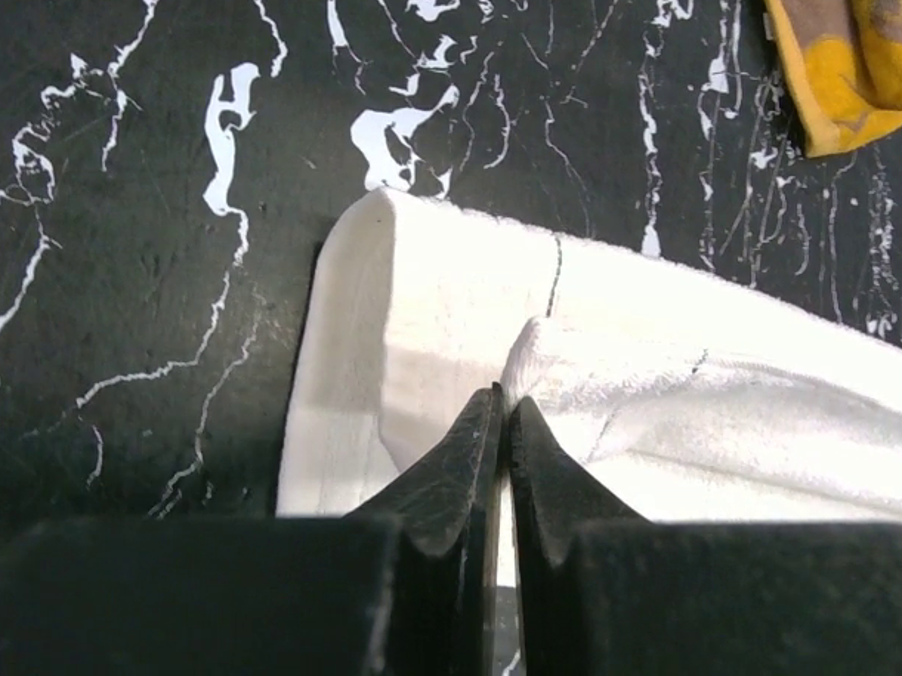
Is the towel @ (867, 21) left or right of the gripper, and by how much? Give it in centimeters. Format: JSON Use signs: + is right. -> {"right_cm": 20.3}
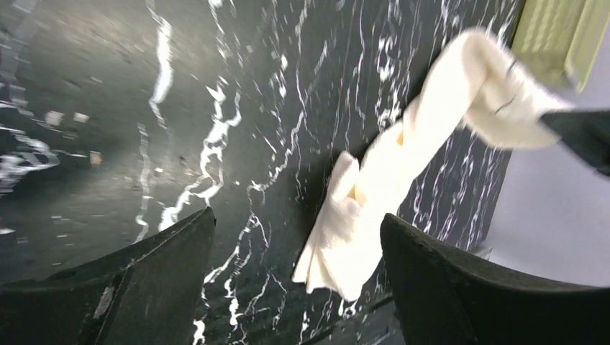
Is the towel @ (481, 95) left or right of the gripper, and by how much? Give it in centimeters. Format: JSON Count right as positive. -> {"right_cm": 22.1}
